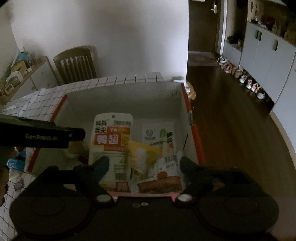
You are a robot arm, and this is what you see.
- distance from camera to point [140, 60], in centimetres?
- 108.2 centimetres
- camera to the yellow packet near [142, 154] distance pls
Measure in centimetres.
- 24.3 centimetres
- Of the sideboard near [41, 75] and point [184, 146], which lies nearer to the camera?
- point [184, 146]
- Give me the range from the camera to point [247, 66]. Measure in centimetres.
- 154.3 centimetres
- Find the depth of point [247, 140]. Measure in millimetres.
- 1075 millimetres
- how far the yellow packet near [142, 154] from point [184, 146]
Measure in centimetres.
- 8.0 centimetres
